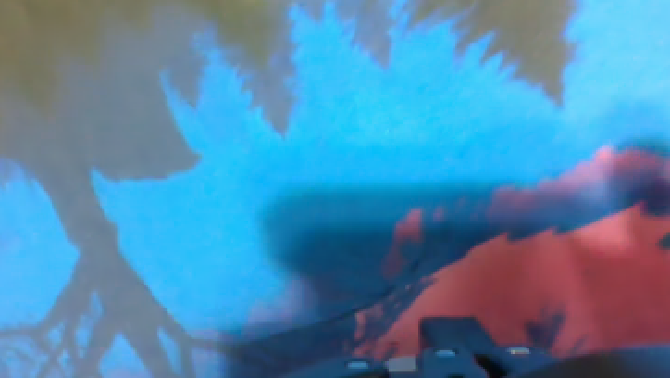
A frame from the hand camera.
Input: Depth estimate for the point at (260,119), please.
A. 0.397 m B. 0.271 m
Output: B.
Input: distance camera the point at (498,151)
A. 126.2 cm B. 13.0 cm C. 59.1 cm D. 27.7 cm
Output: D.
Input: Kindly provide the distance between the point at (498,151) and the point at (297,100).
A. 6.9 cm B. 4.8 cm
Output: A.
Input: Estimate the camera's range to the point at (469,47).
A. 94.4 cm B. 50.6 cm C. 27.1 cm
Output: C.
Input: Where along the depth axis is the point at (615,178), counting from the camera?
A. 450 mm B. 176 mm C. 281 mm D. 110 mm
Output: C.
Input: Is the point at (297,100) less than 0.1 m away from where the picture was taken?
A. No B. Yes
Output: A.
